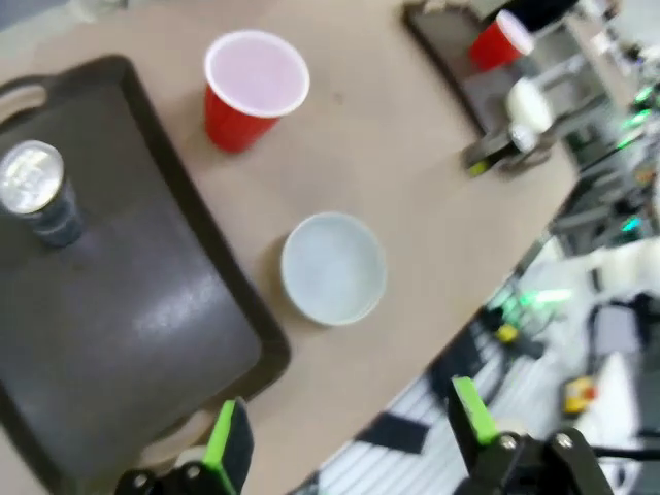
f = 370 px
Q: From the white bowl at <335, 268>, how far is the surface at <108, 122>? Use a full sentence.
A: In the real scene, the white bowl at <335, 268> and the surface at <108, 122> are separated by 11.2 in, point to point.
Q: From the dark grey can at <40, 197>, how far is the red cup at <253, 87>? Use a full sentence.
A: In the real scene, the dark grey can at <40, 197> and the red cup at <253, 87> are separated by 8.3 in, point to point.
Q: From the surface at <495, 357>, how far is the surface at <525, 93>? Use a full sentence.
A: In the real scene, the surface at <495, 357> and the surface at <525, 93> are separated by 21.5 in, point to point.
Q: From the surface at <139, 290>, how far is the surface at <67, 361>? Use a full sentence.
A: In the real scene, the surface at <139, 290> and the surface at <67, 361> are separated by 3.8 in, point to point.
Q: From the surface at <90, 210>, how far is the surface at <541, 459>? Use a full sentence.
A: In the real scene, the surface at <90, 210> and the surface at <541, 459> are separated by 14.2 in, point to point.
